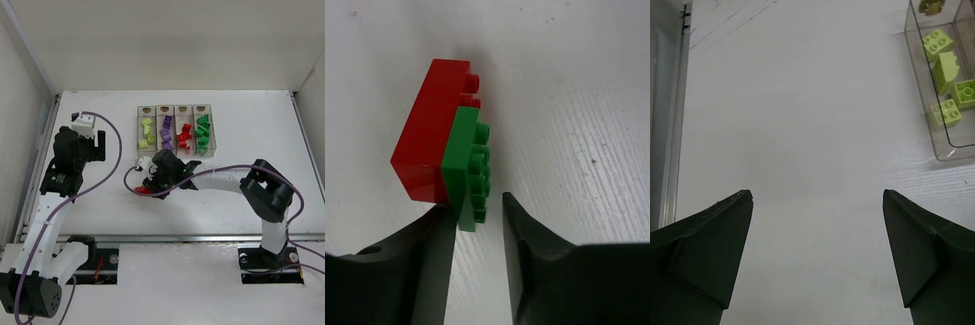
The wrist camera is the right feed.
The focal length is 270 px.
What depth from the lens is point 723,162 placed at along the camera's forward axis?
414 mm

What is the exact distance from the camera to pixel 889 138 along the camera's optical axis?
0.376 meters

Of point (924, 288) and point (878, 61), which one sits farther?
point (878, 61)

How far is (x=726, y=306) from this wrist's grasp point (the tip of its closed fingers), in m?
0.068

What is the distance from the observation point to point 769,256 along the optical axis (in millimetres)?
361

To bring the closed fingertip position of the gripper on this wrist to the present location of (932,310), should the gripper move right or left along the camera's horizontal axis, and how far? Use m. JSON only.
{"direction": "right", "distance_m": 0.036}

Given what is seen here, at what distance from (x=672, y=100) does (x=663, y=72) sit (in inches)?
4.52

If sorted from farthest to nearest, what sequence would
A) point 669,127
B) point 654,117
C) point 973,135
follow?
point 654,117, point 669,127, point 973,135

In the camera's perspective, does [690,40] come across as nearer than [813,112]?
No

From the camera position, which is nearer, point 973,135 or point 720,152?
point 973,135

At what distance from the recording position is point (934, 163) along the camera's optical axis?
354 millimetres

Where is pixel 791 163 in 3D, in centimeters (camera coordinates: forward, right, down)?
(39.3, -3.0, 0.2)

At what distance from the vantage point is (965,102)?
345 mm

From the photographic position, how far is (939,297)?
0.073 metres

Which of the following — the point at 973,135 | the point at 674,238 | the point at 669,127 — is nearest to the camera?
the point at 674,238

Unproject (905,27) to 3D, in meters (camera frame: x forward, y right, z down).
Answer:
(0.415, 0.148, -0.214)

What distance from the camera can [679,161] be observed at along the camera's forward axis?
0.430 m

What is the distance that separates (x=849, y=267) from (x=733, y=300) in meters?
0.161

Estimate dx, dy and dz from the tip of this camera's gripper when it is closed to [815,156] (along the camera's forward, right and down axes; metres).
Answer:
(0.239, 0.003, -0.028)

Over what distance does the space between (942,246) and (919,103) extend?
1.152 feet

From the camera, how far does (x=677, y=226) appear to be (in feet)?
0.310

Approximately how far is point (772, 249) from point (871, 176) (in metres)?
0.169

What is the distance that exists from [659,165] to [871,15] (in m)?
0.455

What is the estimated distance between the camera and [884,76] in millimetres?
405

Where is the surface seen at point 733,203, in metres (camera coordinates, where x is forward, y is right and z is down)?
(0.123, -0.036, 0.019)

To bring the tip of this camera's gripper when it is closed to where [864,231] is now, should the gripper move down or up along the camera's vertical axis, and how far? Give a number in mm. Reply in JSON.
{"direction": "down", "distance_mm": 74}

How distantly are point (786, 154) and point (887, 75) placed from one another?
0.197 m
